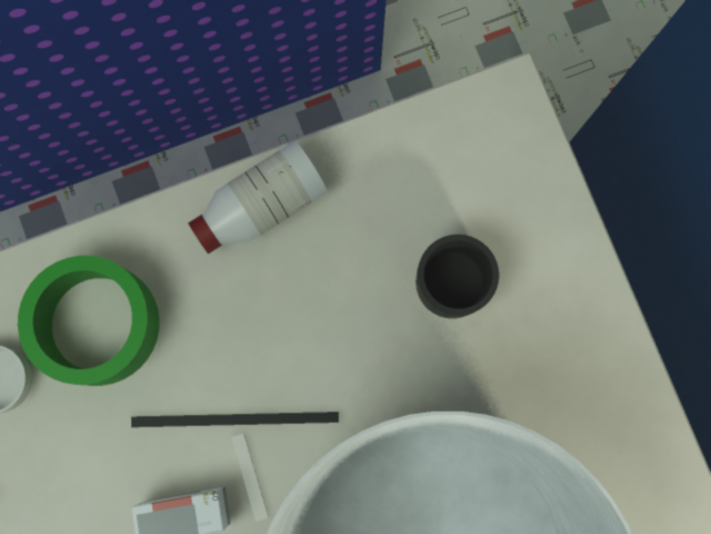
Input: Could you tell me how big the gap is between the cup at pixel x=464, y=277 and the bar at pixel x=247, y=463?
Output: 178 millimeters.
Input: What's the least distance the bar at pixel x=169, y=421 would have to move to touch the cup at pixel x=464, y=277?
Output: 110 millimeters.
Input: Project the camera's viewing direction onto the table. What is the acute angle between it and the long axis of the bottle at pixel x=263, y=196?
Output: 56°.
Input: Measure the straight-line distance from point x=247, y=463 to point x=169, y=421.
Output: 71 millimeters.
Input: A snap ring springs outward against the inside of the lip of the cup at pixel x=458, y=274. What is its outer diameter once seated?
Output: 53 millimeters.
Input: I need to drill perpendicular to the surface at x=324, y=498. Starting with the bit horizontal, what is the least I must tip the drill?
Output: 90°.
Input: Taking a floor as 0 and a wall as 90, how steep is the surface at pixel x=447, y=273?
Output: 0°.
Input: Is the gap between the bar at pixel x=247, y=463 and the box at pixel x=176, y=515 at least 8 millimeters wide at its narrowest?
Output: Yes.
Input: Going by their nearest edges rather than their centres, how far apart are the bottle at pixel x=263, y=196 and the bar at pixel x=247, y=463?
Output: 146 millimeters.
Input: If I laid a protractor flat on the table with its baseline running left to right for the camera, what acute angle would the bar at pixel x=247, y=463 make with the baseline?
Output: 73°.
